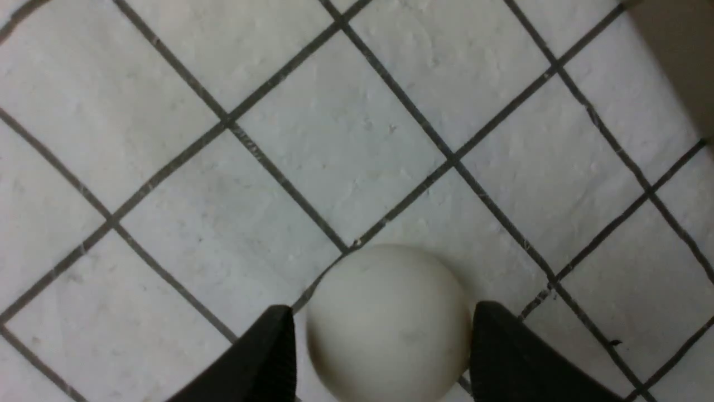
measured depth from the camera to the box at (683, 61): 5.8 inches
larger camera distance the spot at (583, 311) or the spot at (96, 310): the spot at (583, 311)
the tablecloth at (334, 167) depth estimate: 5.4 inches
